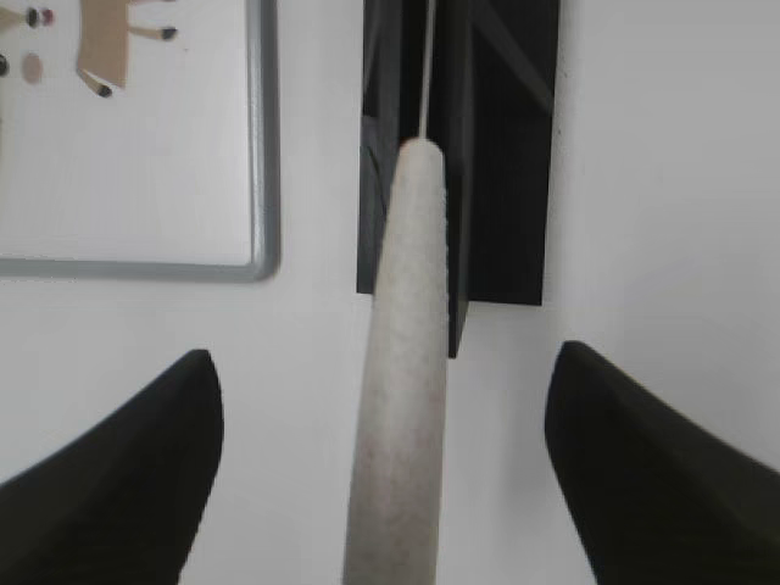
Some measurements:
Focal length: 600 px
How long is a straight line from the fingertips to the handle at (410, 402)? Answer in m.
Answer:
0.006 m
